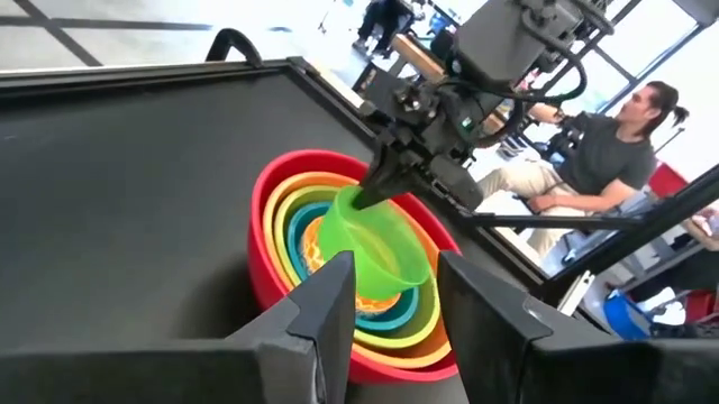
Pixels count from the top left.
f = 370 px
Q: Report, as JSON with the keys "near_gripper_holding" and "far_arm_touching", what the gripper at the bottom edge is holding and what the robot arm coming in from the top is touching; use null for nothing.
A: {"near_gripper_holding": null, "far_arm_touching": "translucent green bowl"}
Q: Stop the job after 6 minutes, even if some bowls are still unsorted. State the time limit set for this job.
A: The time limit is 6 minutes.
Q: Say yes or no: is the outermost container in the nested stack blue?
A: No, the outermost container is red.
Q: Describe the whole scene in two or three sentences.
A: A stack of colourful nested bowls sits on a dark work surface, with a black robot arm reaching in at a translucent green one. Two dark gripper fingers show at the bottom edge of the view. In the bright room behind, a person with tied-back dark hair is seated.
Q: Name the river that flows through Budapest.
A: The Danube
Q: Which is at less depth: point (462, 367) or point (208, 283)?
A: point (462, 367)
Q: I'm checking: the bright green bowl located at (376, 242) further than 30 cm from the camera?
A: yes
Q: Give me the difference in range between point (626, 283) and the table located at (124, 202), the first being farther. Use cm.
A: 318.5 cm
